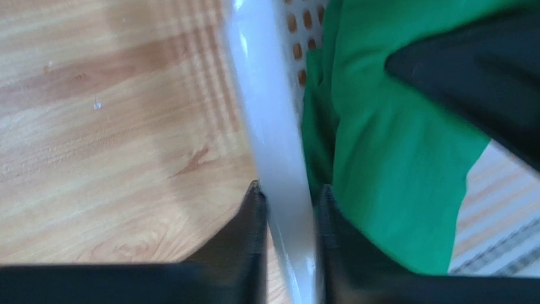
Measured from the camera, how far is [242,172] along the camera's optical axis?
0.242 m

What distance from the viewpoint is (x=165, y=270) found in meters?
0.034

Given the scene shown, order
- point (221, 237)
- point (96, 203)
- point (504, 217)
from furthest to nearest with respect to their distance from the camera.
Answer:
1. point (504, 217)
2. point (96, 203)
3. point (221, 237)

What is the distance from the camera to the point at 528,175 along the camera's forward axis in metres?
0.362

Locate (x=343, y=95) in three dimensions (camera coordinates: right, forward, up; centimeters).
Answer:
(3.2, 16.8, 2.5)

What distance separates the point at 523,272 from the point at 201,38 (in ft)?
1.367

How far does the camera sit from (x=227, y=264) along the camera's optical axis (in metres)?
0.076

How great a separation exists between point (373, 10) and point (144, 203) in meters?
0.158

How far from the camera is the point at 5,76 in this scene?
0.588 feet

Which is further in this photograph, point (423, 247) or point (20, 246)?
point (20, 246)

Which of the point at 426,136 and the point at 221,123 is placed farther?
the point at 221,123

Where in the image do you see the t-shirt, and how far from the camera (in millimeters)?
[411,150], 166 millimeters

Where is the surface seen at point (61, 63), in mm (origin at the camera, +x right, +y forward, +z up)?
(-97, 185, 41)

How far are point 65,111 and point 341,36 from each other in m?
0.136

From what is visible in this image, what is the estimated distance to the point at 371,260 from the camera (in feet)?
0.253

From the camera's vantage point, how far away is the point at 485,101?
0.472 feet

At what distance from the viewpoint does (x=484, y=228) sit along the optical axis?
0.362 meters

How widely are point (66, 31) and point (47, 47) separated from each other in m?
0.011
